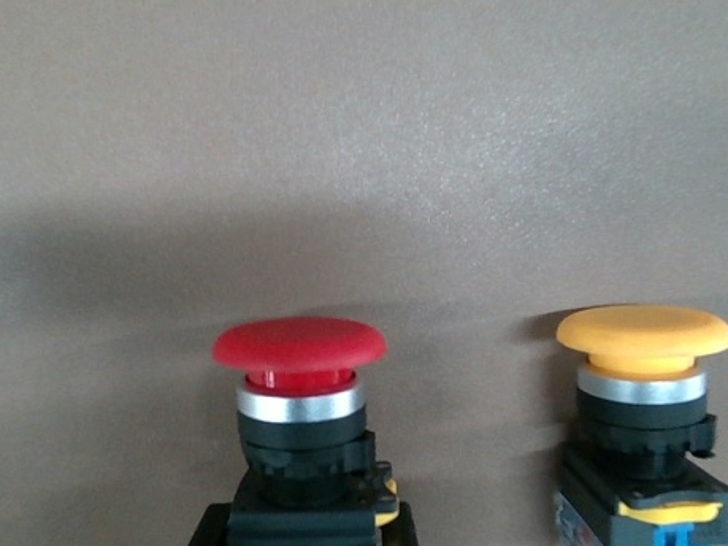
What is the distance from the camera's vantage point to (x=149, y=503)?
16.4 cm

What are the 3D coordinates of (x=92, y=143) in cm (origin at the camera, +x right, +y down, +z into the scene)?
(-6.8, -3.2, 15.4)

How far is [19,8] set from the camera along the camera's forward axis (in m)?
0.150

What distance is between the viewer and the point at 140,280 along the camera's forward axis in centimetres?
15.9

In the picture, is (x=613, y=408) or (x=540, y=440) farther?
(x=540, y=440)

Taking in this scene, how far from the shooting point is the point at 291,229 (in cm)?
16.0

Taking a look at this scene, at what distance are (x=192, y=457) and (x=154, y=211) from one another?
67mm

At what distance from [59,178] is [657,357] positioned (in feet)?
0.500

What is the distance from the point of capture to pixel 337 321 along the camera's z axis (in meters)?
0.145

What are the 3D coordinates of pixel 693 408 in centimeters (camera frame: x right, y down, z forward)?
(7.7, 3.2, 14.3)

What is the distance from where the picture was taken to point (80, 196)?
6.12 inches

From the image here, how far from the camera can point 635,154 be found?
16.4cm

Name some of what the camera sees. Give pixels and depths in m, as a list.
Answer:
- orange-yellow cap (646, 332): 0.143 m

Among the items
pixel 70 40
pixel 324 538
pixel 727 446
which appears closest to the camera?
pixel 324 538

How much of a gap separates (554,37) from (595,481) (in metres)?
0.112

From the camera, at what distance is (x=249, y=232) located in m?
0.159
